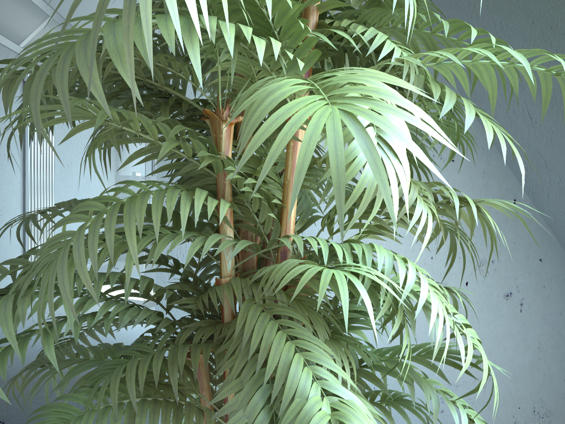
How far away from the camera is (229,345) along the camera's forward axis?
676 mm

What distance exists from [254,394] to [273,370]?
0.04 m

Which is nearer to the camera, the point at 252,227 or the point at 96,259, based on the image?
the point at 96,259

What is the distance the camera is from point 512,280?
1934mm

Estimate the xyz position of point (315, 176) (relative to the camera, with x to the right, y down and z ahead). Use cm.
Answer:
(6, -6, 86)

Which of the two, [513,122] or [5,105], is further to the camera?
[513,122]

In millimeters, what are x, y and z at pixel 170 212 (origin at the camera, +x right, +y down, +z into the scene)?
(-142, 0, 621)

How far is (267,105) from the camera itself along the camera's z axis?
0.37 m

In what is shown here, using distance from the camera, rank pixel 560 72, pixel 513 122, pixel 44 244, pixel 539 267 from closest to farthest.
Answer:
pixel 44 244 → pixel 560 72 → pixel 513 122 → pixel 539 267

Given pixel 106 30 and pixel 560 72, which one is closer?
pixel 106 30

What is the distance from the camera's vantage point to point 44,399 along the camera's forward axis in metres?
1.87

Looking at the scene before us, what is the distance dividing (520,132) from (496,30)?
40 centimetres

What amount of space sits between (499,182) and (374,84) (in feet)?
5.64

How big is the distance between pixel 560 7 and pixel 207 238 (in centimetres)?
106

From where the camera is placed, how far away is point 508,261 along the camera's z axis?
193 cm

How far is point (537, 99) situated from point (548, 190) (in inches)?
16.7

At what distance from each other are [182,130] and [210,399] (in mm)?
477

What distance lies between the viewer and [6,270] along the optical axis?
681 millimetres

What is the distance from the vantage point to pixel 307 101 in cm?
37

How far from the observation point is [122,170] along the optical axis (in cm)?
184

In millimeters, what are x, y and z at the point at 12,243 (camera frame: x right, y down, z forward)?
(-1011, 119, 1835)

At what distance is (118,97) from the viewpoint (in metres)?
0.81

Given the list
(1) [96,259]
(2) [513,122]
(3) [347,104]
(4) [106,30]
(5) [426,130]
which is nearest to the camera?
(5) [426,130]
